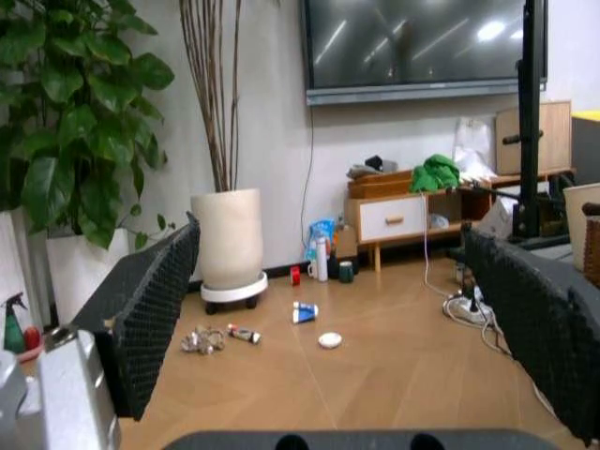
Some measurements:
Between the spot at pixel [497, 171] and the spot at pixel [82, 254], how far is it (m)?

roughly 2.95 m

Which is the closer of the two, the spot at pixel [82, 254] or the spot at pixel [402, 262]?

The spot at pixel [82, 254].

From where this photo was taken, how far away is the spot at pixel [82, 175] (m)?

1.46 m, roughly.

